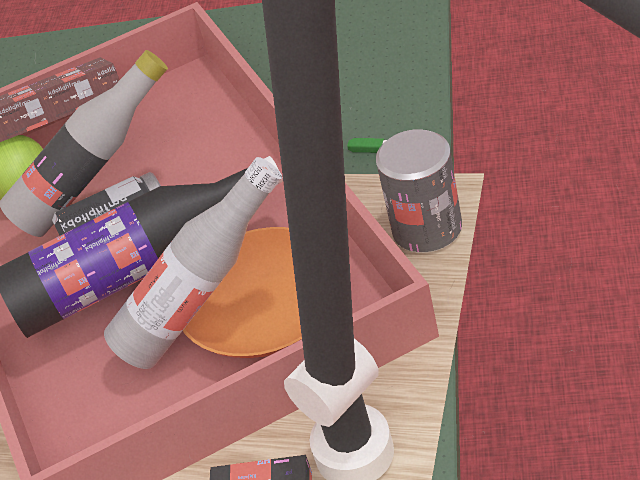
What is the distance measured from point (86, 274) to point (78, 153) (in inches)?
6.04

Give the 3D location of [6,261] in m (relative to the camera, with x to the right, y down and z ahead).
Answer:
(-0.353, 0.024, 1.351)

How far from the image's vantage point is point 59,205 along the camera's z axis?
128.3 cm

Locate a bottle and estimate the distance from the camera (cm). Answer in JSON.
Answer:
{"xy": [79, 150], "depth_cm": 125.7}

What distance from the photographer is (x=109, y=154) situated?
127.4 centimetres

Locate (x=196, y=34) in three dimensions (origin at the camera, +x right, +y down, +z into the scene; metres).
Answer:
(-0.158, -0.263, 1.537)

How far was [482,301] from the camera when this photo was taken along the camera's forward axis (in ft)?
7.07

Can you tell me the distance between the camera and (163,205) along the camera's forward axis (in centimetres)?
118.9

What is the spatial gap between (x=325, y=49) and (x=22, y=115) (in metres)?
0.76

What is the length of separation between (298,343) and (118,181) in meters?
0.43

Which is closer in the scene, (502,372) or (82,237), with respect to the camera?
(82,237)

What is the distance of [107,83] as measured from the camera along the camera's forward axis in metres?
1.38

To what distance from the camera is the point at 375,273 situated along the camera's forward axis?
122.2 cm

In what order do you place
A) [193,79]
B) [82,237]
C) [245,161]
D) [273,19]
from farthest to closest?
[193,79]
[245,161]
[82,237]
[273,19]

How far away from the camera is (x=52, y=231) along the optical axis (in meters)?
1.37

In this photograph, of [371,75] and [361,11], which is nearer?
[371,75]

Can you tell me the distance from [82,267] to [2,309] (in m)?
0.18

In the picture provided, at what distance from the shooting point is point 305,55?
68.2 centimetres
